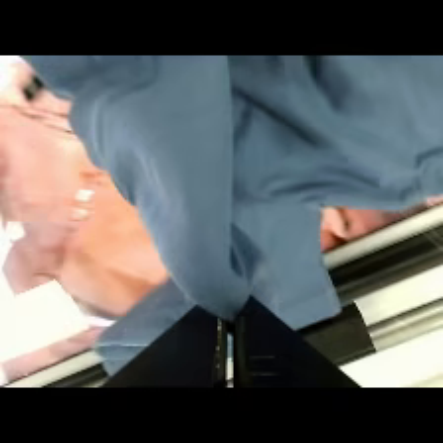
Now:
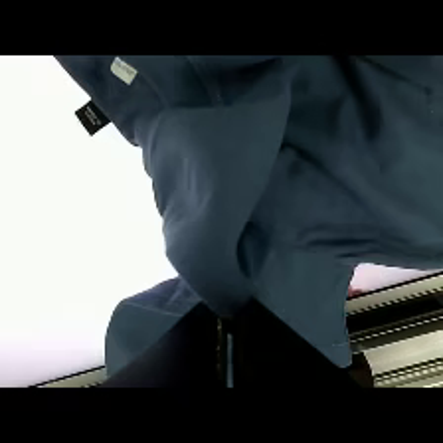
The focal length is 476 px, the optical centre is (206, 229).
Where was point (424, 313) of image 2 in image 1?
[408, 256]
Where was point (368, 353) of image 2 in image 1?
[358, 302]
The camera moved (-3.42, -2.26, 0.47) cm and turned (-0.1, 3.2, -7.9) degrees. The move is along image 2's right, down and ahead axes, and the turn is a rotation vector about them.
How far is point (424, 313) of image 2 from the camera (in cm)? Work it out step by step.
Match in image 1: (408, 256)
Lens distortion: small
Corrected for the turn = (408, 256) rotated by (0.1, -3.2, 7.9) degrees = (372, 280)
Disparity in x = 372 - 424 = -52 px
Pixels from centre = 372 - 206 = 166 px
Depth = (focal length * move right - pixels from centre * move ahead) / disparity = (476 * (-3.42) - 166 * 0.47) / (-52) = (-1627.92 - 78.02) / (-52) = -1705.94 / (-52) = 32.8 cm
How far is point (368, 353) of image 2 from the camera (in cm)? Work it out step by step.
Match in image 1: (358, 302)
Lens distortion: small
Corrected for the turn = (358, 302) rotated by (0.1, -3.2, 7.9) degrees = (318, 318)
Disparity in x = 318 - 368 = -50 px
Pixels from centre = 318 - 206 = 112 px
Depth = (focal length * move right - pixels from centre * move ahead) / disparity = (476 * (-3.42) - 112 * 0.47) / (-50) = (-1627.92 - 52.64) / (-50) = -1680.56 / (-50) = 33.6 cm
